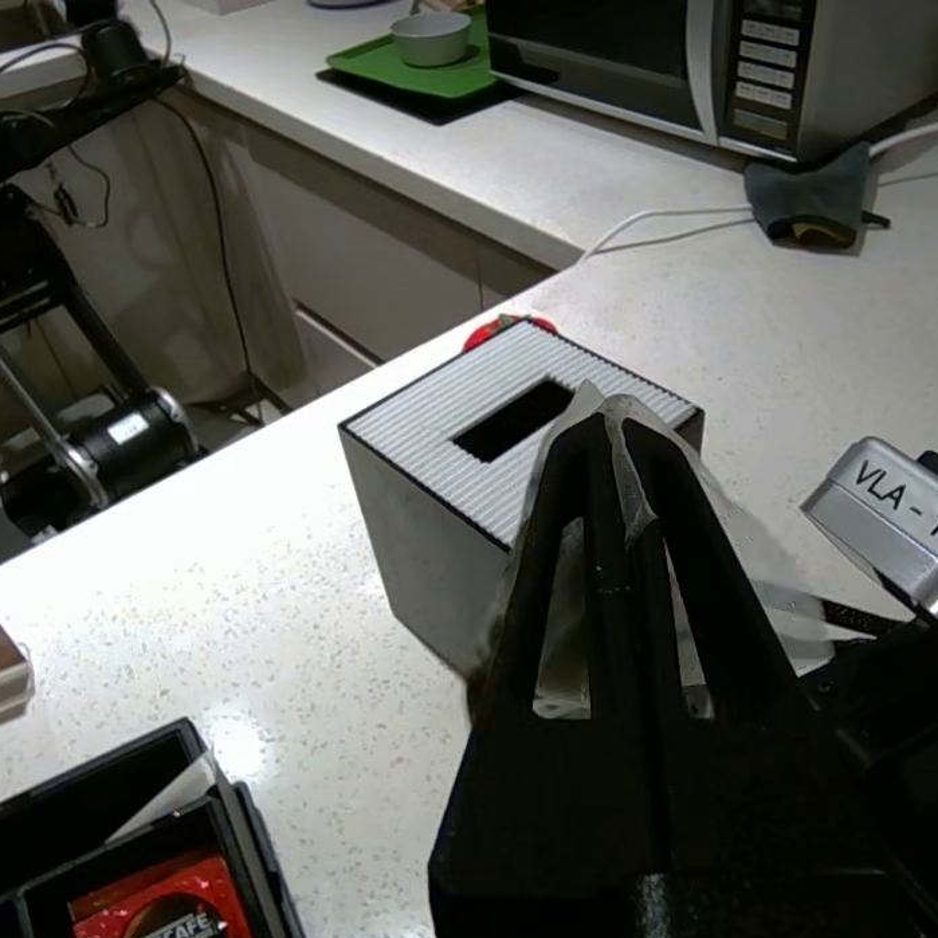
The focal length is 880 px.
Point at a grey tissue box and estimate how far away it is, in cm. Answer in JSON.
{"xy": [439, 444], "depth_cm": 42.6}
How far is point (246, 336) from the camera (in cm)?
184.1
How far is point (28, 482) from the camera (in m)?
1.550
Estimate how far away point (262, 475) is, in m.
0.643
